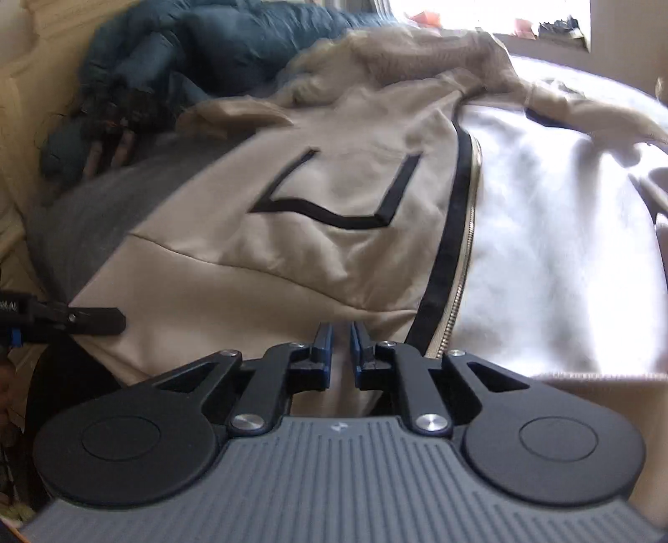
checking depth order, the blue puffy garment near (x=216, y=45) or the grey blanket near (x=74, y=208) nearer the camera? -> the grey blanket
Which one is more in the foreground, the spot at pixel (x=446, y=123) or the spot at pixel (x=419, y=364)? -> the spot at pixel (x=419, y=364)
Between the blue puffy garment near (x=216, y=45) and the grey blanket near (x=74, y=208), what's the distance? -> 54.1 cm
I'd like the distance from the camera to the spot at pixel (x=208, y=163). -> 40.9 cm
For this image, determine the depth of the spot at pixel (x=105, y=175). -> 46.5 cm
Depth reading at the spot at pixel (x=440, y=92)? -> 41.0 cm
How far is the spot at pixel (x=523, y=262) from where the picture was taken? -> 18.7 cm
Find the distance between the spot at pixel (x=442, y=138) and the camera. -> 32.8 cm
